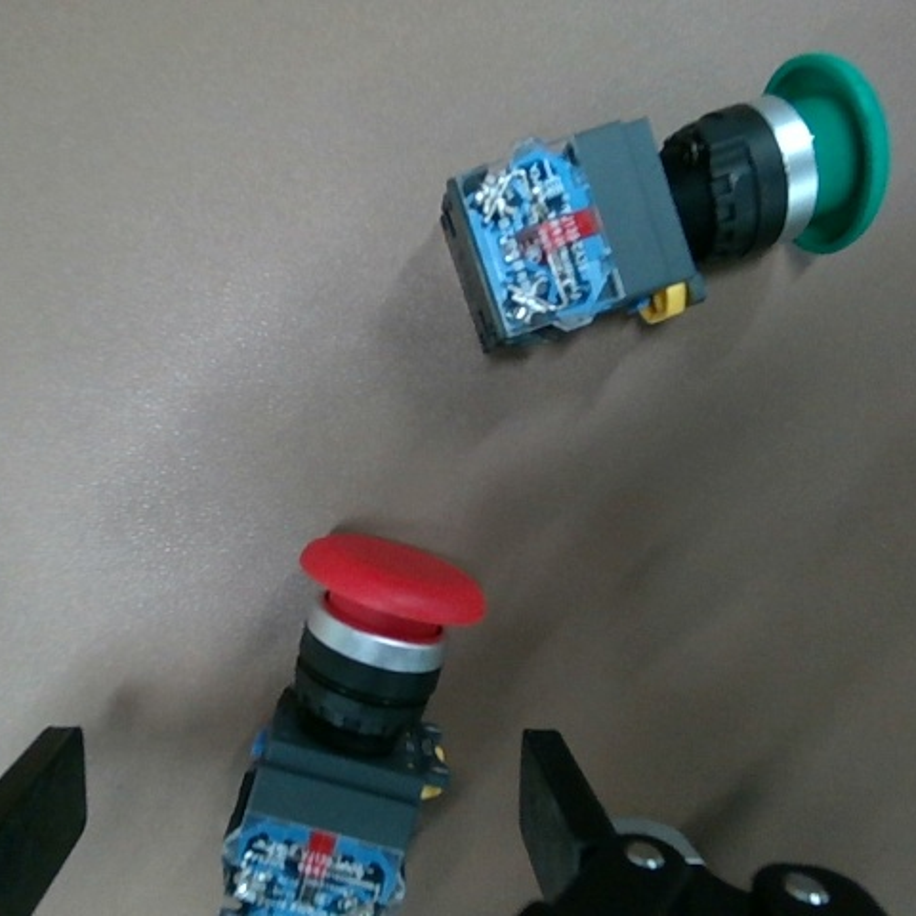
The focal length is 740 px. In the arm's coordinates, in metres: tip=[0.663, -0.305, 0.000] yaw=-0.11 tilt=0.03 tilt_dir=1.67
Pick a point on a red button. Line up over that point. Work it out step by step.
Red button: pixel (374, 668)
Going straight down, the gripper lands at: (304, 745)
Gap right in the image ≈ 0.015 m
Gap up in the image ≈ 0.024 m
Image right, in the arm's axes = (cos(yaw), sin(yaw)) = (cos(-0.11), sin(-0.11)) = (0.994, -0.110)
Image up, in the arm's axes = (-sin(yaw), cos(yaw)) = (0.110, 0.994)
Move = gap right · image right + gap up · image up = 0.015 · (0.994, -0.110) + 0.024 · (0.110, 0.994) = (0.018, 0.022) m
New position = tip + move = (0.663, -0.305) + (0.018, 0.022) = (0.681, -0.283) m
Length of the move = √(0.018² + 0.022²) = 0.028 m
Lined up before the move (within 0.02 m)? 0.028 ≥ 0.02, so no
